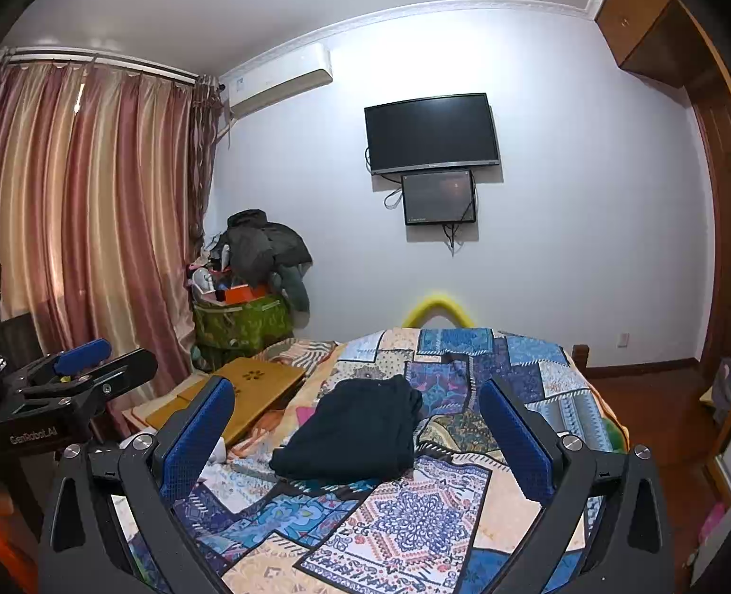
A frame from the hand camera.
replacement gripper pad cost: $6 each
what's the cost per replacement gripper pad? $6 each
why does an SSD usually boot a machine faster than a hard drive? An SSD has no moving parts, so it can read scattered data with far less delay than a spinning disk.
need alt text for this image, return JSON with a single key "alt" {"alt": "Robot gripper view of a bedroom with a folded dark garment on a patchwork bedspread and screens on the wall"}
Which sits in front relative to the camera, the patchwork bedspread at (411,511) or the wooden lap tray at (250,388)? The patchwork bedspread.
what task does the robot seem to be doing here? Folding or handling clothes on a bed
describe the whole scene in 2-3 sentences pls A bedroom seen from between gripper jaws with blue pads, facing a bed with a colorful patchwork cover and a dark folded cloth on it. Striped curtains hang on the left near a wall-mounted air conditioner and a full green container piled with stuff. Two dark screens are mounted one above the other on the white wall, and the floor on the right is reddish-brown wood.
